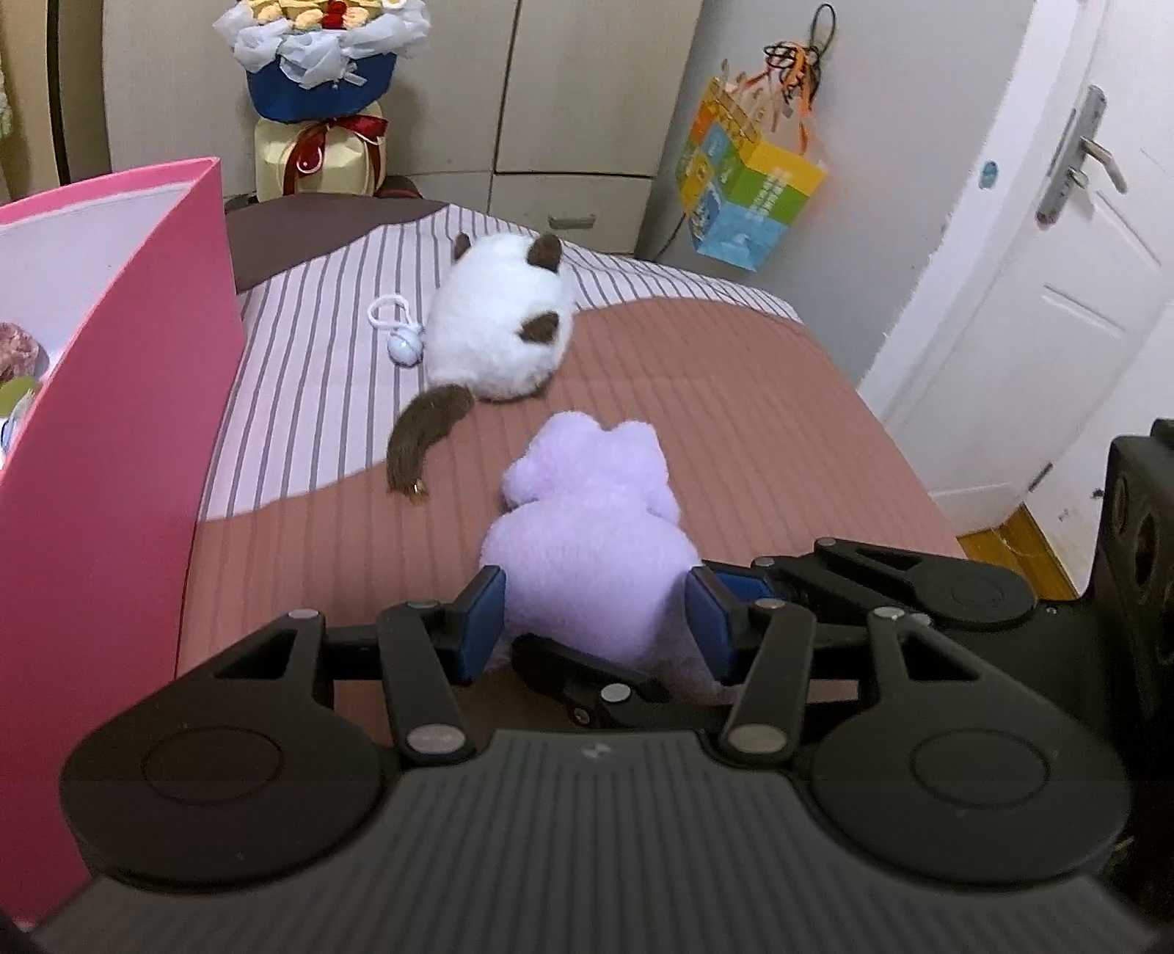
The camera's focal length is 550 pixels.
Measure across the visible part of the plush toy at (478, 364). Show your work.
Actual size ~ 6.0 cm
Endpoints: (425, 348), (544, 385)
Size in pixels = sqrt((544 - 425)**2 + (385 - 348)**2) = 125 px
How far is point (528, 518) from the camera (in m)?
0.169
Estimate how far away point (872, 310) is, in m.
0.610
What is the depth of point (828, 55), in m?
0.574
